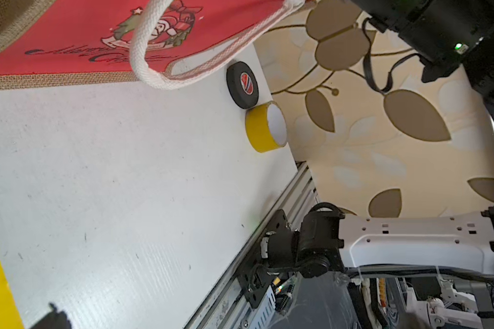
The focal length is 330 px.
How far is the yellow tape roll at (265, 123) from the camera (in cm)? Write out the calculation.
Actual size ≈ 8.4 cm
Edge pixels: (259, 105), (273, 149)
Size in pixels = √((273 - 259)² + (149 - 105)²) = 46 px
Distance = focal length · actual size / size in pixels = 330 · 8.4 / 46 = 60.3 cm
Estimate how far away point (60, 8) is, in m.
0.231
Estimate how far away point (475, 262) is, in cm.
40.8
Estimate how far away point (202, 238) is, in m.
0.476
